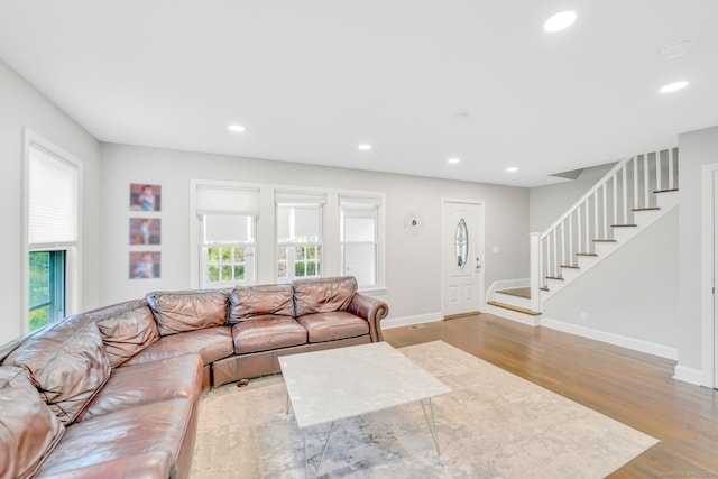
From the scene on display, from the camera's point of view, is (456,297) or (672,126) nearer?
(672,126)

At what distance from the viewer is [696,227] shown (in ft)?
9.46

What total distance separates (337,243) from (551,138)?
9.83 ft

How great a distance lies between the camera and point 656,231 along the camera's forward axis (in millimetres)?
3602

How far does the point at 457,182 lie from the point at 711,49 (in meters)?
3.76

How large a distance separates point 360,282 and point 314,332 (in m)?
1.67

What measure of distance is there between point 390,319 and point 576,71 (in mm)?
3867

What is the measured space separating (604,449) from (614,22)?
258 cm

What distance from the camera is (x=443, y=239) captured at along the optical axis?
17.4ft

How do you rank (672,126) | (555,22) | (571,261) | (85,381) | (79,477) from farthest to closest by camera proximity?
(571,261) → (672,126) → (85,381) → (555,22) → (79,477)

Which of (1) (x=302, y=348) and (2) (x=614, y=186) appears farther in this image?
(2) (x=614, y=186)

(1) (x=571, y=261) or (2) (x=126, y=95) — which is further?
(1) (x=571, y=261)

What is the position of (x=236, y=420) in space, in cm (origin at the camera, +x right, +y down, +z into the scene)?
(-97, 142, 226)

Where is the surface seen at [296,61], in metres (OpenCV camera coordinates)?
(-0.39, -1.12, 1.80)

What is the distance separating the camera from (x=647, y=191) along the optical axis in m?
4.04

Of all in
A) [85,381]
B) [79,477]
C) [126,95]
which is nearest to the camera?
[79,477]

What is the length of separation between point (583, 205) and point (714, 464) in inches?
163

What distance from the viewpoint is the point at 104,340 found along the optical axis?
229 cm

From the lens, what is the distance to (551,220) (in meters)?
5.88

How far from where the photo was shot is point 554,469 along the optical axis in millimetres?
1762

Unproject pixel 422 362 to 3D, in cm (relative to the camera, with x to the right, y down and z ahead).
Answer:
(74, 143, 334)

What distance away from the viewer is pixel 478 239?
5.70 metres

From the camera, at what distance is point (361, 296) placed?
3.80 m
